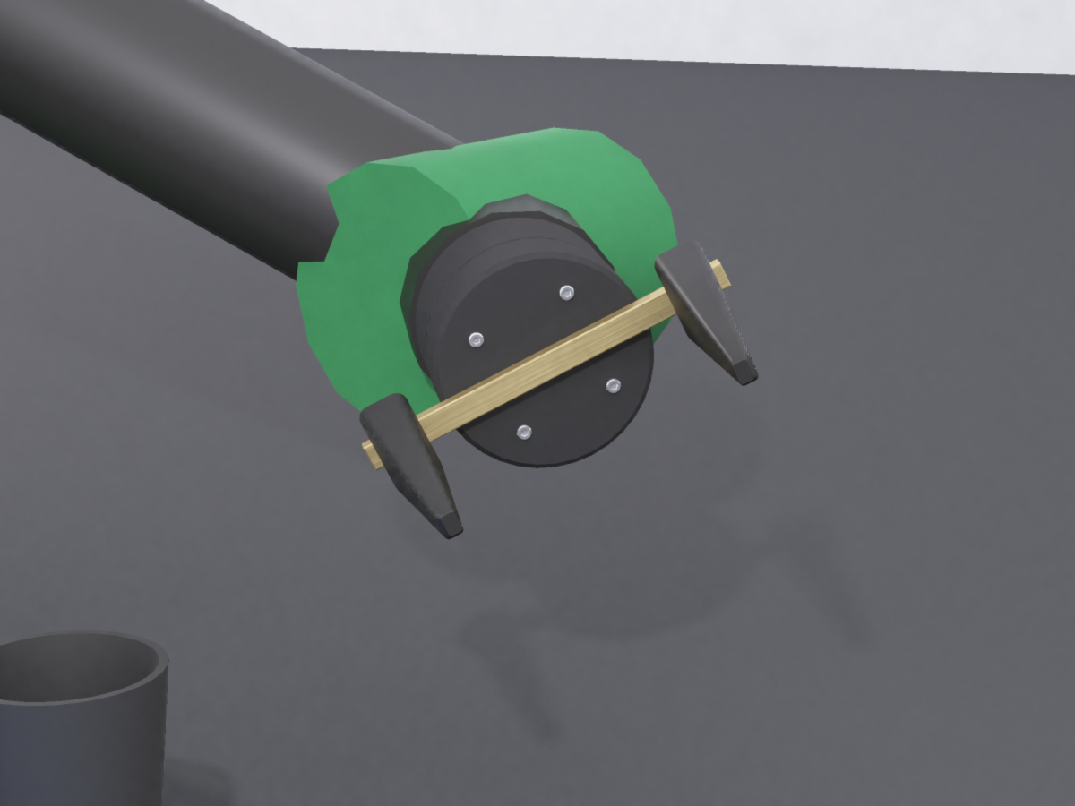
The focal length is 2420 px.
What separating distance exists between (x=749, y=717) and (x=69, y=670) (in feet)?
1.05

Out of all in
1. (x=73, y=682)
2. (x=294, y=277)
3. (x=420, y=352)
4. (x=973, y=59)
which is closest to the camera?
(x=73, y=682)

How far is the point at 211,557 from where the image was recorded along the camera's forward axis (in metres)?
1.23

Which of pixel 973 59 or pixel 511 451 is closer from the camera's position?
pixel 511 451

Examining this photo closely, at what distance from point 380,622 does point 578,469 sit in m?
0.27

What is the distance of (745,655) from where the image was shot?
1.08 m

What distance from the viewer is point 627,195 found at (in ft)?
3.08

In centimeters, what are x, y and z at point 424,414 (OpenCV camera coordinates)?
(-3.8, 0.4, 80.9)

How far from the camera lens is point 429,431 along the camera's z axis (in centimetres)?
80.8

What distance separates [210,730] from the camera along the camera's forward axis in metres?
1.00

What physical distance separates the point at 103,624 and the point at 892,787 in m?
0.40

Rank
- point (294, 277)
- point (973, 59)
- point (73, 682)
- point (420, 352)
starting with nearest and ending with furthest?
point (73, 682), point (420, 352), point (294, 277), point (973, 59)

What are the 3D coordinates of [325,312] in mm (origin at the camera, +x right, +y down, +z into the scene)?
(-81, -35, 926)

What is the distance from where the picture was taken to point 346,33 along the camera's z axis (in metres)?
3.65

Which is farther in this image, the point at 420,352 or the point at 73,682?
the point at 420,352

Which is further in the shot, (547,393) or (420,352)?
(420,352)

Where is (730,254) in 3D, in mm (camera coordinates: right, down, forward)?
(159, -122, 1999)

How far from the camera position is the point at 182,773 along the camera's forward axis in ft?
3.14

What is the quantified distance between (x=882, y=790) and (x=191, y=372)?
801 mm

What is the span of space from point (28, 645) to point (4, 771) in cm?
5.9

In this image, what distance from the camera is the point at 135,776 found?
0.76 metres

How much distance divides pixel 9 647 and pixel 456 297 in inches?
7.30

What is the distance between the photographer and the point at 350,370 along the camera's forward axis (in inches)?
36.36
